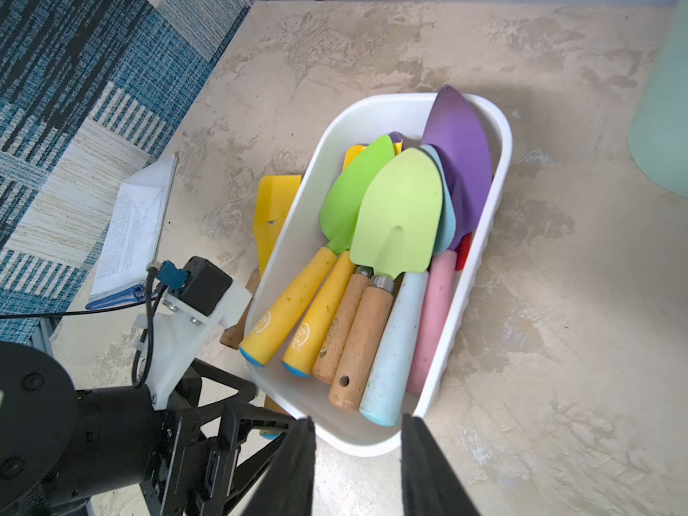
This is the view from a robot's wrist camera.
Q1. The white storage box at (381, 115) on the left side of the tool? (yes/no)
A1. No

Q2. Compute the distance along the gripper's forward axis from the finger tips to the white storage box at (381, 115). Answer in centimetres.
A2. 24.3 centimetres

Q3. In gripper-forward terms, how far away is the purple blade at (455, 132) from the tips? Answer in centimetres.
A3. 18.6 centimetres

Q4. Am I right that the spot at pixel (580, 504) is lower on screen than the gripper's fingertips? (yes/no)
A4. Yes

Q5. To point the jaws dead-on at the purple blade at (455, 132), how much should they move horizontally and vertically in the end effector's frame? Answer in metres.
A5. Right 0.073 metres / up 0.062 metres

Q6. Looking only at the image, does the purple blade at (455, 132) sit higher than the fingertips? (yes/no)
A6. Yes

